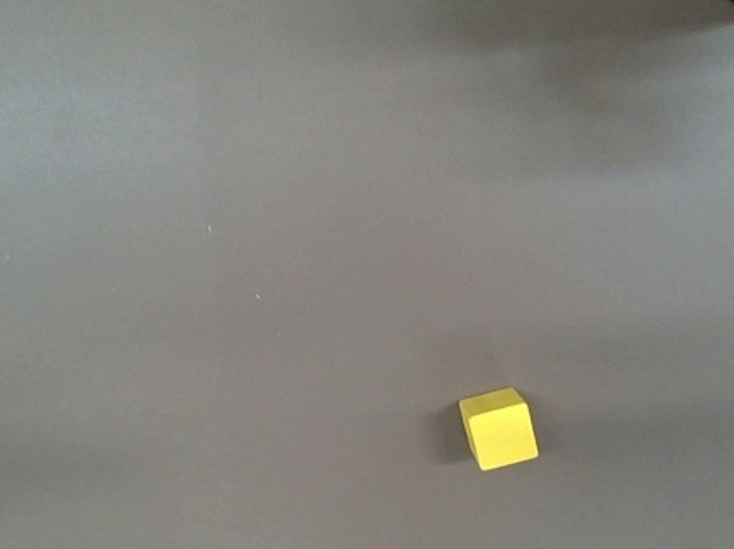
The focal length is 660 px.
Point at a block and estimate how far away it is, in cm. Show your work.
Pixel: (499, 429)
Endpoints: (489, 391), (509, 465)
Size in pixels = sqrt((509 - 489)^2 + (465 - 391)^2) = 77 px
True size ≈ 6.4 cm
Distance from the camera = focal length * true size / size in pixels = 660 * 6.4 / 77 = 54.9 cm
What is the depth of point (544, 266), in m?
0.546
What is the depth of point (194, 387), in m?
0.570
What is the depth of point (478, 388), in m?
0.569
